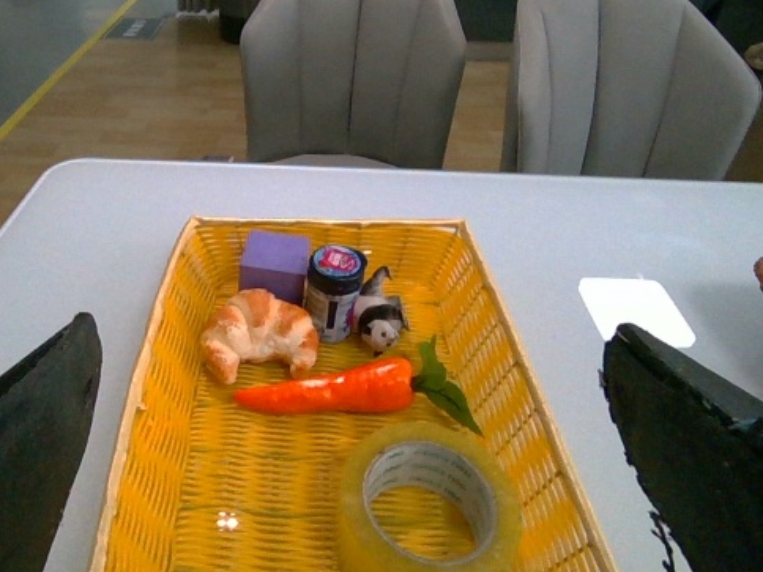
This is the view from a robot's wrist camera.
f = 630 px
- Swinging the camera to the left, is the yellow woven tray @ (221,490) lost from view later or earlier than the middle of the current shot?
- Later
- Which of left or right would make the claim 'the tape isn't on the gripper's ___' a lie, judging by the camera view?
- Right
